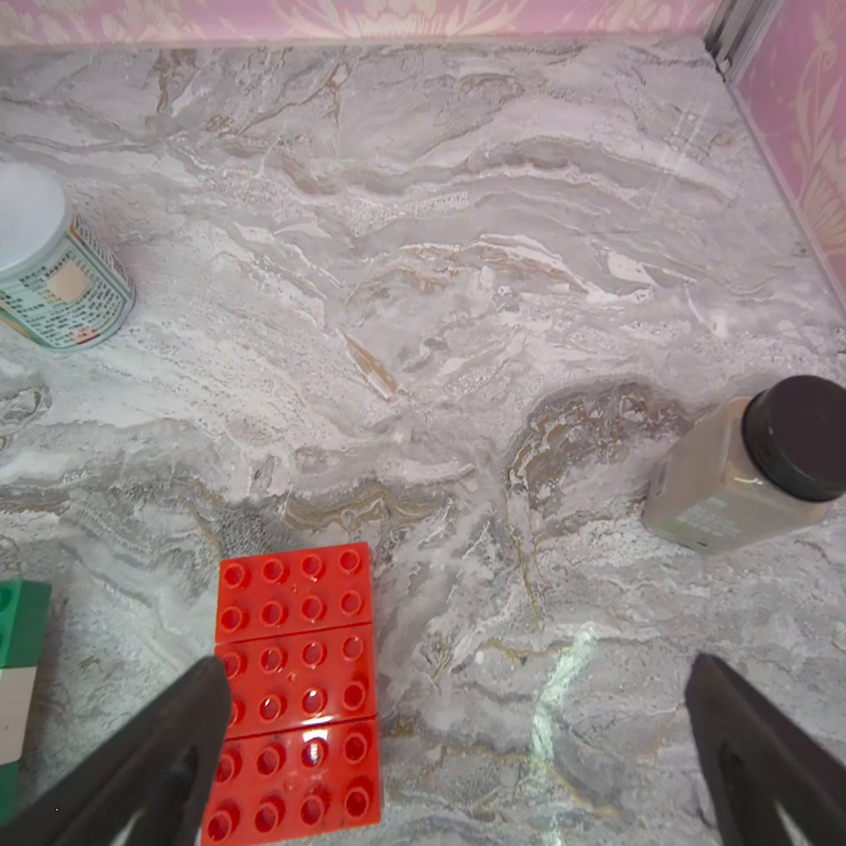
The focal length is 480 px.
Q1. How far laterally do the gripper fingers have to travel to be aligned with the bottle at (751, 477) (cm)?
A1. 11.0 cm right

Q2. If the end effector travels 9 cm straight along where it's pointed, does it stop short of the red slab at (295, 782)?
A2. no

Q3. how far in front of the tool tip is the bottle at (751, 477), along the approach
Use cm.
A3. 8.7 cm

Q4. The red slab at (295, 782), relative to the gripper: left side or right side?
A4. left

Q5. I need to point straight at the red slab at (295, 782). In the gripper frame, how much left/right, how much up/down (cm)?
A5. 6.0 cm left, 10.6 cm down

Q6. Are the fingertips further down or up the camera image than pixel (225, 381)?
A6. down

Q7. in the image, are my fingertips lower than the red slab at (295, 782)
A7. no

